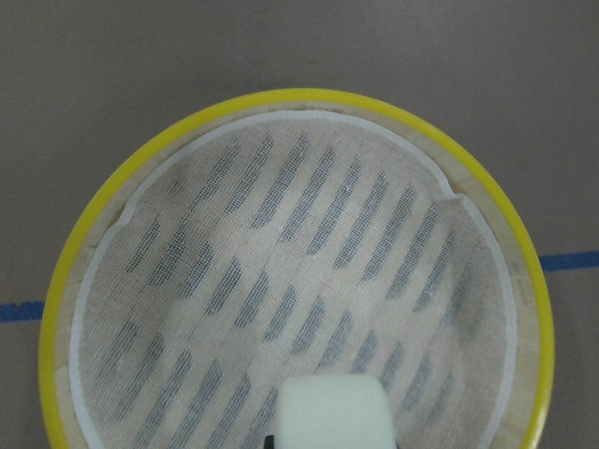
What's the range from the camera to the spot at (484, 41)?
A. 10.2 inches B. 30.5 inches C. 52.7 inches D. 17.6 inches
A.
What is the direct line distance between the spot at (484, 41) and the spot at (433, 155)?
A. 2.2 inches B. 3.8 inches
B.
What's the depth to the spot at (465, 166)?
A. 35.8 inches B. 17.3 inches C. 8.3 inches D. 4.0 inches
C.
the depth at the spot at (259, 97)?
A. 8.0 inches B. 4.2 inches
A.
Is the spot at (366, 118) further back in the scene than the spot at (566, 255)?
A. No B. Yes
A.
Need depth of the spot at (433, 155) from the camera.
A. 15.2 inches B. 8.5 inches
B.
Check: the spot at (51, 82) nearer than 20 inches to camera?
A. Yes B. No
A.
Distance from the spot at (366, 118) to the spot at (566, 255)?
A. 6.0 inches B. 3.1 inches C. 11.7 inches D. 1.6 inches
A.
